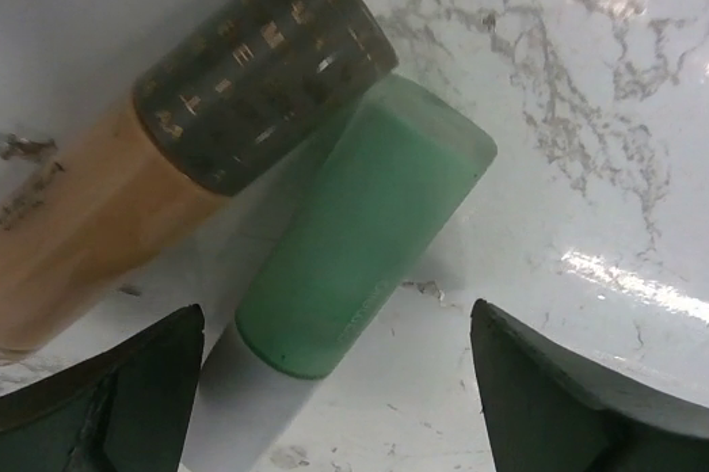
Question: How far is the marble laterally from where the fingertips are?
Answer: About 2.5 in to the right, I think.

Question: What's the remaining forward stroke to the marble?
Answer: 1.5 in more.

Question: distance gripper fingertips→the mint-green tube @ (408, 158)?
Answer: It measures 2.3 in.

